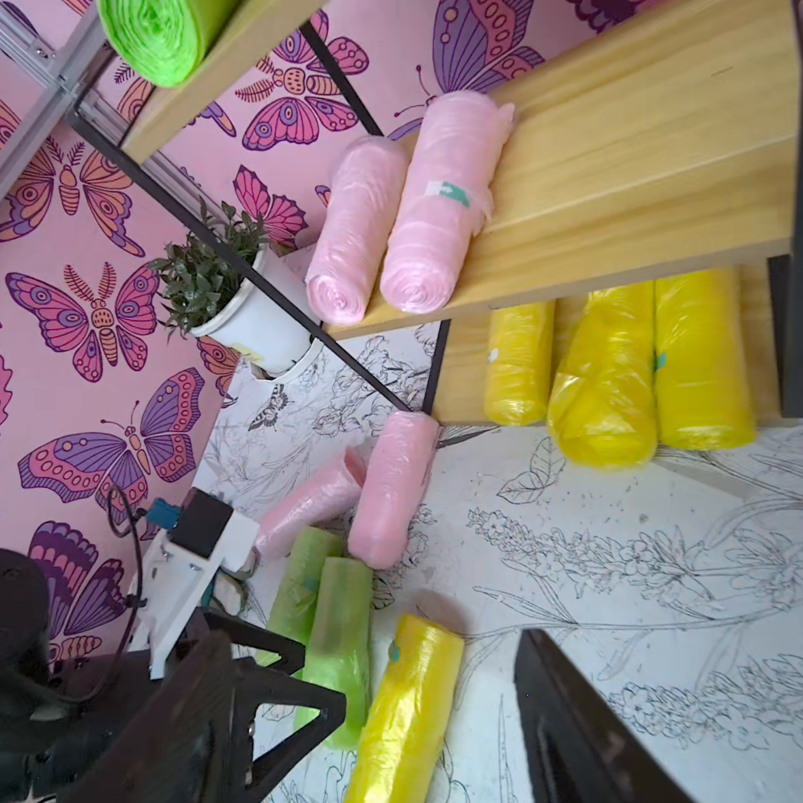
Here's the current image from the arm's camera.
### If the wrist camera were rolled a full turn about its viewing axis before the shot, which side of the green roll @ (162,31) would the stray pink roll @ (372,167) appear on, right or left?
right

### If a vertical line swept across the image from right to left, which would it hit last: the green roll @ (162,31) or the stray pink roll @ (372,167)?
the green roll

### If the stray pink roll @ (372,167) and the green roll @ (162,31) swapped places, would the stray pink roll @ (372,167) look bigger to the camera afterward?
yes

